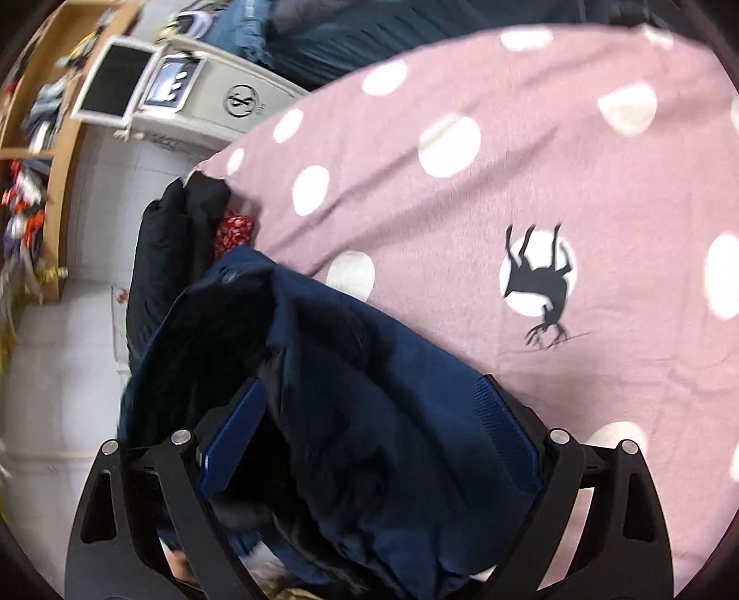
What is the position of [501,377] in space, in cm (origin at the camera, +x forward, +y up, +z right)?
(21.0, -6.4, 10.9)

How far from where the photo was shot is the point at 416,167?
265mm

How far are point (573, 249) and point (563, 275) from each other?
2.4cm

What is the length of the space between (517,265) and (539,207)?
0.176 ft

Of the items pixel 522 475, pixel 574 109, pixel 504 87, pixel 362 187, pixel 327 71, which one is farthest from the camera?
pixel 327 71

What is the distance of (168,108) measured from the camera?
2.116 feet

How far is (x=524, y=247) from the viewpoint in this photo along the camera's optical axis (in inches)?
7.99

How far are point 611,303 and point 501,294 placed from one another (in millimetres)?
97

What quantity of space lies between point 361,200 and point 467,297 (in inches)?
6.28

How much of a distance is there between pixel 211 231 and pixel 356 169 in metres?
0.28

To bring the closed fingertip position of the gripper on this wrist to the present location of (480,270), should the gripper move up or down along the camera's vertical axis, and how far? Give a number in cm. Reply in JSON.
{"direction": "up", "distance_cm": 6.1}

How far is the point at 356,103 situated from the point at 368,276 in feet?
0.78

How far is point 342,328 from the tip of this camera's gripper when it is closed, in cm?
10.2

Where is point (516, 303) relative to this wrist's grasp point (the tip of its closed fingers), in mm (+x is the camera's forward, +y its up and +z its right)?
(77, 33, 117)

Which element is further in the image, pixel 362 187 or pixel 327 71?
pixel 327 71

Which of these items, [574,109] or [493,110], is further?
[493,110]

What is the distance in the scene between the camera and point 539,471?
0.187 feet

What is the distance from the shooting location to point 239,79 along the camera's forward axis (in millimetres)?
778

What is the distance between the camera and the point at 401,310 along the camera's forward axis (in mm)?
272

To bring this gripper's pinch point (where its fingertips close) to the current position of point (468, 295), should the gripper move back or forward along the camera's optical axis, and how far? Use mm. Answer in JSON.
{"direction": "forward", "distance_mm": 103}

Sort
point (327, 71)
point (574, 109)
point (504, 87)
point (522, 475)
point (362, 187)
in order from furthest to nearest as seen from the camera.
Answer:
1. point (327, 71)
2. point (362, 187)
3. point (504, 87)
4. point (574, 109)
5. point (522, 475)

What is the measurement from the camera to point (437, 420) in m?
0.21

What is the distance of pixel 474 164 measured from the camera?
22.8cm

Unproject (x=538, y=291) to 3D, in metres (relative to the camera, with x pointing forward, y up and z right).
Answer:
(0.195, 0.007, 0.134)

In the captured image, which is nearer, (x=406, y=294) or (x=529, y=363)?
(x=529, y=363)

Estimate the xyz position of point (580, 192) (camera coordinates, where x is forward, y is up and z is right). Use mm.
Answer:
(174, 88, 175)

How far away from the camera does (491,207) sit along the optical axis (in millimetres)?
220
